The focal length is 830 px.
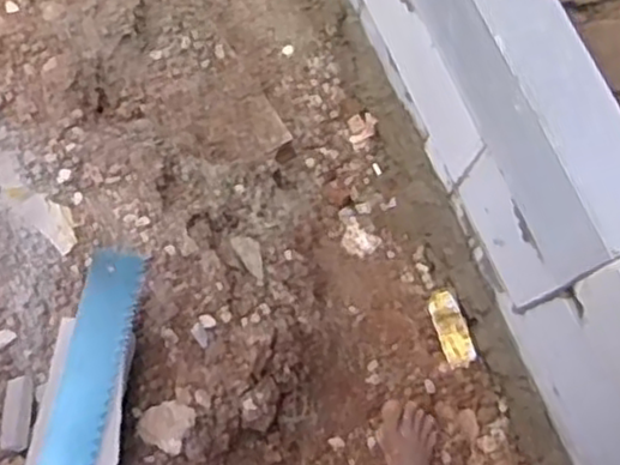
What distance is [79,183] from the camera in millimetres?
1306

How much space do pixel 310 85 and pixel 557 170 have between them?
0.739 meters

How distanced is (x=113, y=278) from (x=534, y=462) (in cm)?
84.5

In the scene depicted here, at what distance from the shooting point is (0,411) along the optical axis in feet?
3.934

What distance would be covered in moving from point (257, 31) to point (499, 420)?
905 millimetres

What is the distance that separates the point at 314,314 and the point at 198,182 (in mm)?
322

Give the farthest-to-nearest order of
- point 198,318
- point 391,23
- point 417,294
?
point 417,294 → point 391,23 → point 198,318

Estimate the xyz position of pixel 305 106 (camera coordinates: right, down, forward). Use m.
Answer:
(-0.010, -0.257, 1.670)

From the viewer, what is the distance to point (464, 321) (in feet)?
5.150

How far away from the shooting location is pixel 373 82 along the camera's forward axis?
1.629 m

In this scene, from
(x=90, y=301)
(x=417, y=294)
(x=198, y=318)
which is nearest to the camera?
(x=90, y=301)

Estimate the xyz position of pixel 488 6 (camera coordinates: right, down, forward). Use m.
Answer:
(0.236, -0.299, 1.088)

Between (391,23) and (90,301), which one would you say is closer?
(90,301)

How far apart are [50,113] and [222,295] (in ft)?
1.340

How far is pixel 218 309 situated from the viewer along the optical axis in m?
1.315

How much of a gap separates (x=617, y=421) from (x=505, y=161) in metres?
0.407

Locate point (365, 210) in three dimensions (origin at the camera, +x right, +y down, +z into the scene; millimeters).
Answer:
(108, -45, 1639)

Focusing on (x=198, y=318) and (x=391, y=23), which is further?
(x=391, y=23)

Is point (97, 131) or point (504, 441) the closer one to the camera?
point (97, 131)

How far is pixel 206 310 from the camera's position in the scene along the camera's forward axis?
1.306 meters

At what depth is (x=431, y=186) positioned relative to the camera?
5.158ft

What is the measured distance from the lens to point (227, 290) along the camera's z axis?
134.6 centimetres

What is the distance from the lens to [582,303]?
3.841 feet
